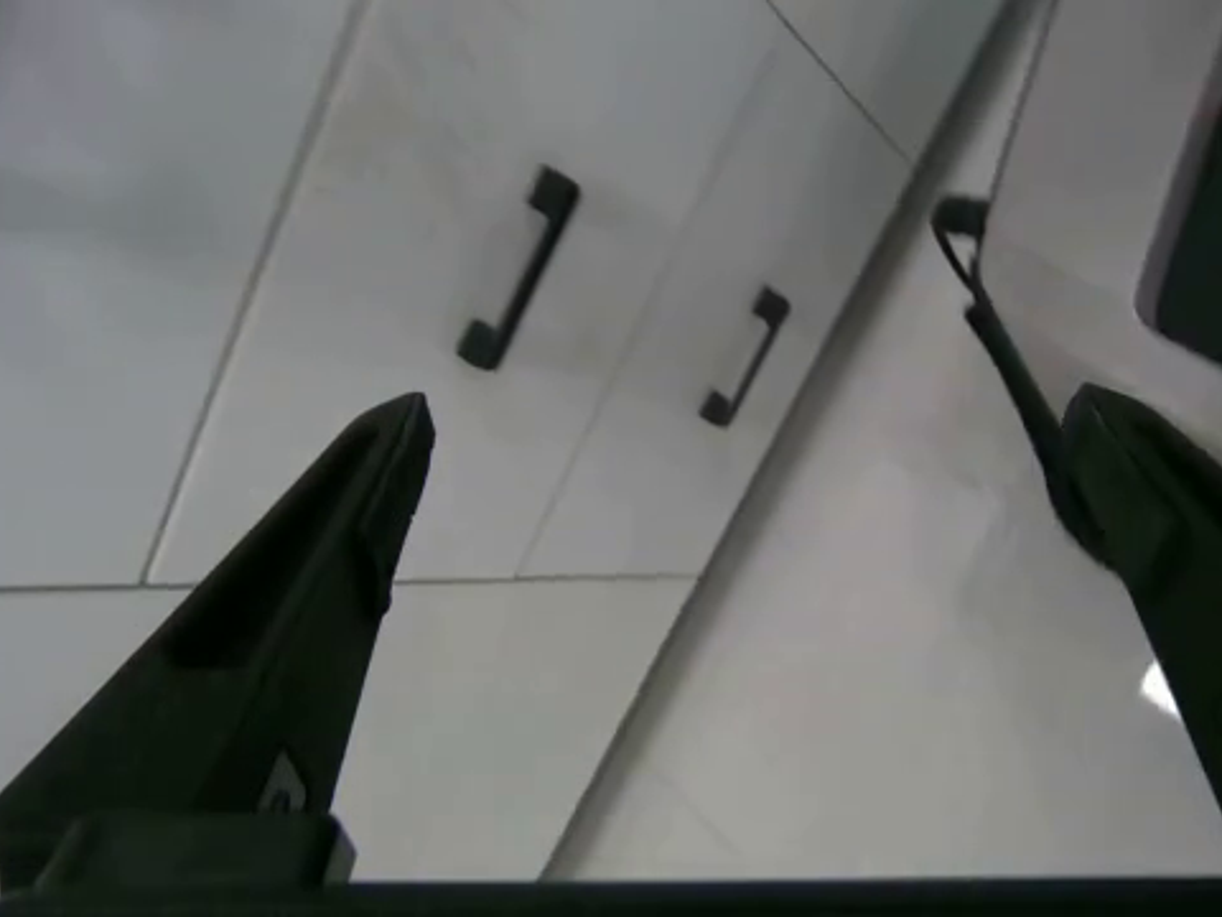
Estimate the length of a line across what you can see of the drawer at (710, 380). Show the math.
Actual span ≈ 33.2 cm
Edges: (618, 572), (846, 103)
Span in pixels = sqrt((846 - 618)^2 + (572 - 103)^2) = 521 px
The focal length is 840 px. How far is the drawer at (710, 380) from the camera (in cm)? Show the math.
Distance from the camera = focal length * actual span / span in pixels = 840 * 33.2 / 521 = 53.5 cm
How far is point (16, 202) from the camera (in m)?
0.266
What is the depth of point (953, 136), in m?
0.604
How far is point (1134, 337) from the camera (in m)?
0.434
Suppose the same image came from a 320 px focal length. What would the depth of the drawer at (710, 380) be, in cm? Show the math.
Distance from the camera = focal length * actual span / span in pixels = 320 * 33.2 / 521 = 20.4 cm
